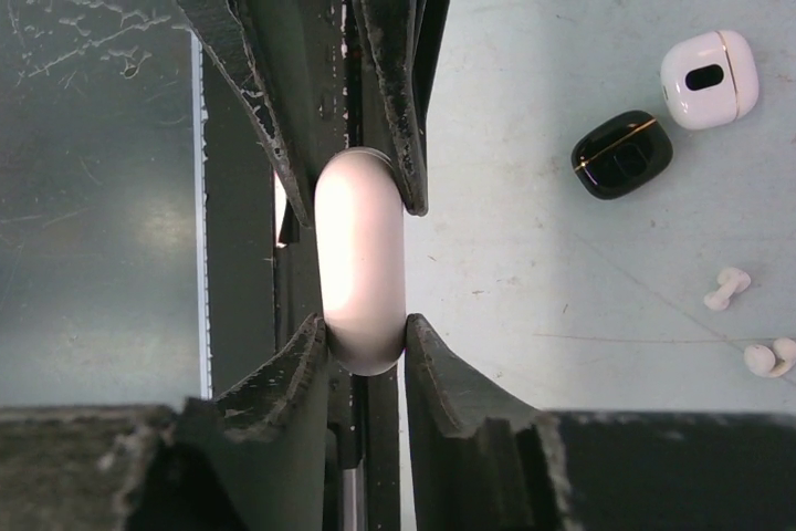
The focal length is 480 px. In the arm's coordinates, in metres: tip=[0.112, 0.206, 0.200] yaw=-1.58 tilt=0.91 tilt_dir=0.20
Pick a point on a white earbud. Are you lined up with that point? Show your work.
White earbud: at (767, 362)
Going straight down, the gripper lands at: (367, 323)
Error right in the picture ≈ 0.191 m
Error up in the picture ≈ -0.039 m
Picture right, in the arm's axes = (cos(yaw), sin(yaw)) = (cos(-1.58), sin(-1.58)) = (-0.009, -1.000)
Picture up, in the arm's axes = (-sin(yaw), cos(yaw)) = (1.000, -0.009)
Move = error right × picture right + error up × picture up = 0.191 × (-0.009, -1.000) + (-0.039) × (1.000, -0.009) = (-0.041, -0.191) m
New position = tip + move = (0.112, 0.206) + (-0.041, -0.191) = (0.071, 0.015) m
Length of the move = √((-0.041)² + (-0.191)²) = 0.195 m
Lined up (within 0.02 m)? 0.195 ≥ 0.02, so no
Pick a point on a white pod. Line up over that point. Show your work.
White pod: at (357, 199)
Going straight down, the gripper lands at: (367, 323)
Error right in the picture ≈ 0.004 m
Error up in the picture ≈ 0.035 m
Picture right, in the arm's axes = (cos(yaw), sin(yaw)) = (cos(-1.58), sin(-1.58)) = (-0.009, -1.000)
Picture up, in the arm's axes = (-sin(yaw), cos(yaw)) = (1.000, -0.009)
Move = error right × picture right + error up × picture up = 0.004 × (-0.009, -1.000) + 0.035 × (1.000, -0.009) = (0.035, -0.004) m
New position = tip + move = (0.112, 0.206) + (0.035, -0.004) = (0.147, 0.202) m
Length of the move = √(0.035² + (-0.004)²) = 0.035 m
Lined up to begin with (within 0.02 m)? 0.035 ≥ 0.02, so no
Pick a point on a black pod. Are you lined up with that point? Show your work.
Black pod: at (621, 155)
Going straight down, the gripper lands at: (367, 323)
Error right in the picture ≈ 0.111 m
Error up in the picture ≈ 0.083 m
Picture right, in the arm's axes = (cos(yaw), sin(yaw)) = (cos(-1.58), sin(-1.58)) = (-0.009, -1.000)
Picture up, in the arm's axes = (-sin(yaw), cos(yaw)) = (1.000, -0.009)
Move = error right × picture right + error up × picture up = 0.111 × (-0.009, -1.000) + 0.083 × (1.000, -0.009) = (0.082, -0.112) m
New position = tip + move = (0.112, 0.206) + (0.082, -0.112) = (0.194, 0.094) m
Length of the move = √(0.082² + (-0.112)²) = 0.139 m
Lined up (within 0.02 m)? 0.139 ≥ 0.02, so no
